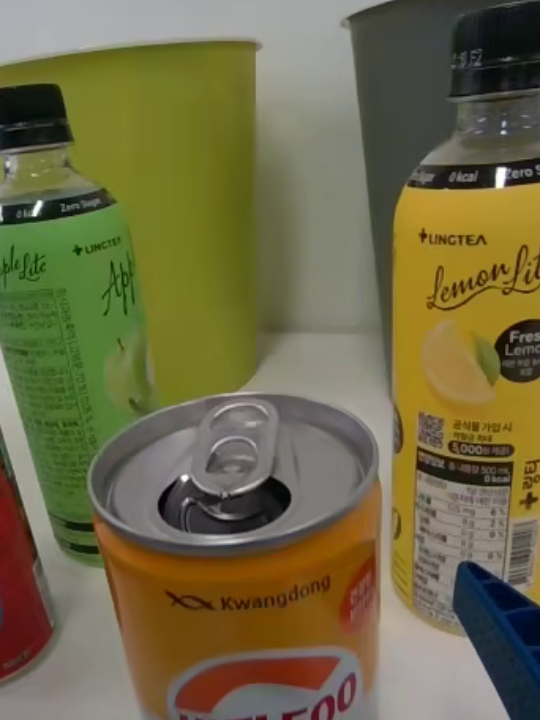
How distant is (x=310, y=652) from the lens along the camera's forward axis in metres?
0.10

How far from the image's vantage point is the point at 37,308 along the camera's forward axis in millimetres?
235

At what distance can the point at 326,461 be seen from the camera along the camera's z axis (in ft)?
0.36

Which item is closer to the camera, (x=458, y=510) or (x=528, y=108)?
(x=528, y=108)

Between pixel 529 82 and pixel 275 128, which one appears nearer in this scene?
pixel 529 82

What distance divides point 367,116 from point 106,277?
183mm

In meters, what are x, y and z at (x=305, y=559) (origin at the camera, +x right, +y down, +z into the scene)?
(0.005, 0.030, 0.091)

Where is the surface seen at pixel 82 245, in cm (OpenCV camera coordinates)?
(-7.1, -4.3, 23.4)

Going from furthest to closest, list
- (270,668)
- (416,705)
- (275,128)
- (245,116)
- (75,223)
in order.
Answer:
(275,128), (245,116), (75,223), (416,705), (270,668)

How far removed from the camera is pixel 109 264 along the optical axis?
9.59 inches

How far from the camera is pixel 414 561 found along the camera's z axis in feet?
0.76

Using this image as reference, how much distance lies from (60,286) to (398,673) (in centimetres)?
19.0

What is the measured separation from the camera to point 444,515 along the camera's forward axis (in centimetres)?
21.4

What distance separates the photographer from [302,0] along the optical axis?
466 millimetres

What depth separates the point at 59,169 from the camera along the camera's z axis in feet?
0.79

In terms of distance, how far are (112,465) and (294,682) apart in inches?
1.97

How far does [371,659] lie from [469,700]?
0.402 feet
